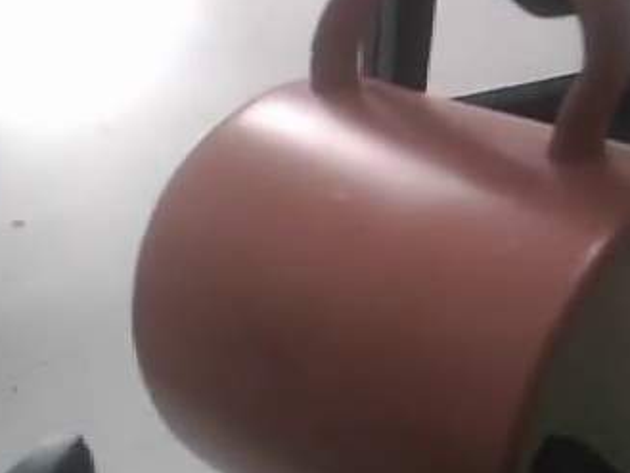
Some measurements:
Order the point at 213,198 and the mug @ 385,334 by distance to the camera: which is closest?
It's the mug @ 385,334.
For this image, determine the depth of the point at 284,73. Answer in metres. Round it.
It's about 0.57 m away.
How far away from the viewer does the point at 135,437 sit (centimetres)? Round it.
Its depth is about 40 cm.
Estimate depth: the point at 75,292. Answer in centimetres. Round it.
Maybe 45 cm.
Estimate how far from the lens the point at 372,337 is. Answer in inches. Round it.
It's 5 in away.
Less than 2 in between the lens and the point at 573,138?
No
